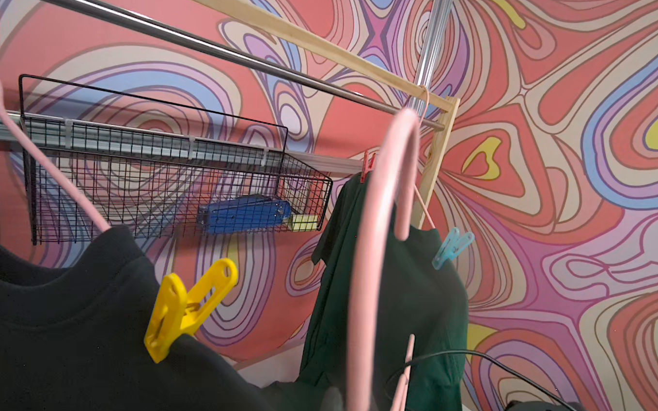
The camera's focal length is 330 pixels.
| front-most of the point at (70, 186), the point at (251, 178) | The point at (70, 186) |
| the point at (402, 54) distance to camera | 83.1 cm |
| dist the point at (402, 54) to the point at (77, 359) | 85.1 cm |
| far object the point at (156, 408) vs the point at (483, 29) | The point at (483, 29) |
| which nearer the point at (77, 359) or the point at (259, 189) | The point at (77, 359) |
| dist the point at (251, 178) to the point at (156, 408) | 51.7 cm |
